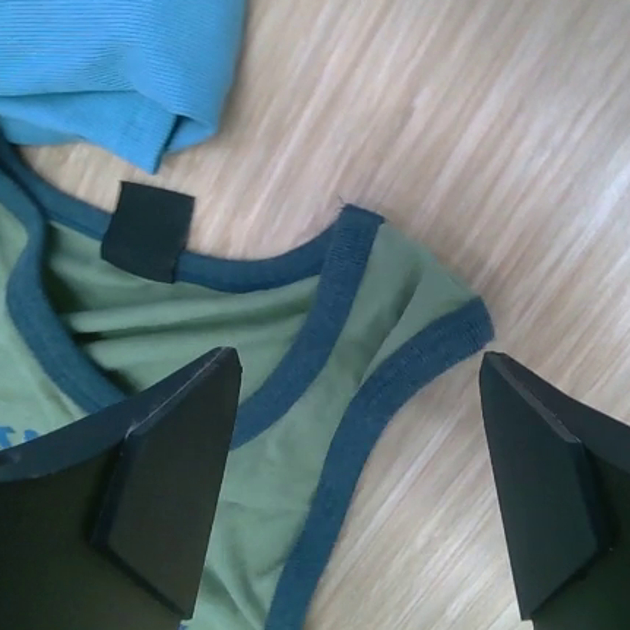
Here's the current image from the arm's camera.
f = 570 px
How far ahead, along the approach direction, is the cloth @ (105, 47) from the gripper fingers?
(A) 0.12 m
(B) 0.23 m
(A)
need to line the fingers up with the cloth @ (105, 47), which way, left or right?
(A) left
(B) right
(A)
